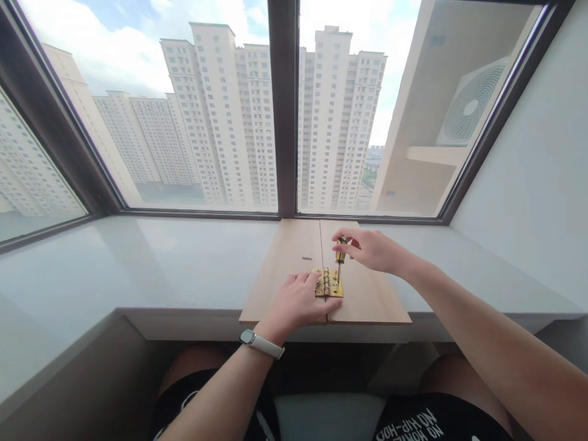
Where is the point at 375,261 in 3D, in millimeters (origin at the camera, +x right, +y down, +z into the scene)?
(124, 83, 278)

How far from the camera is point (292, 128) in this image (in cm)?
64.1

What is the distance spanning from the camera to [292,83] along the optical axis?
0.574 metres

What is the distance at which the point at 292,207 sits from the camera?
82.4 centimetres

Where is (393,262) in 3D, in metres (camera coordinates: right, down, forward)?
(0.142, 0.079, 0.258)

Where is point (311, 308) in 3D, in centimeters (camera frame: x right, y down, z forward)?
(3.4, 21.4, 35.4)

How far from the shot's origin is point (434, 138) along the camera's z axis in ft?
4.172

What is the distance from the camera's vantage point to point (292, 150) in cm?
69.1

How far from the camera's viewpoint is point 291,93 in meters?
0.587

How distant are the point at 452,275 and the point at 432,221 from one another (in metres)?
0.333

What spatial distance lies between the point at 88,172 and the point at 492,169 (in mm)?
1520

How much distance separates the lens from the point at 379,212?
182.2 cm

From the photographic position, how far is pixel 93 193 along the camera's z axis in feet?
2.934

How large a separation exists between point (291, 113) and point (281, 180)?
0.295 metres

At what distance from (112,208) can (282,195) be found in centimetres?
78.9

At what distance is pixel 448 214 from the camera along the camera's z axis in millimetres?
790
